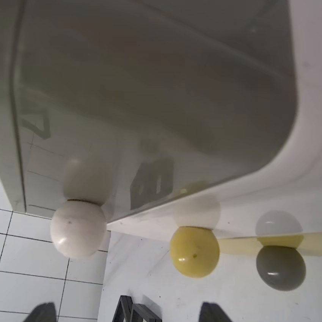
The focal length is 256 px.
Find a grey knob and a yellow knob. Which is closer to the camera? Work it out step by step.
Grey knob: pixel (280, 267), depth ~ 16.2 cm
Yellow knob: pixel (194, 252), depth ~ 14.2 cm
Comparison: 14.2 < 16.2
Closer to the camera: yellow knob
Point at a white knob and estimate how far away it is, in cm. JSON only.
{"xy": [78, 234], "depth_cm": 12.2}
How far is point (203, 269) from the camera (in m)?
0.143
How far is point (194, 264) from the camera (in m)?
0.142
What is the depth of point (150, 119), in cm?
5.3
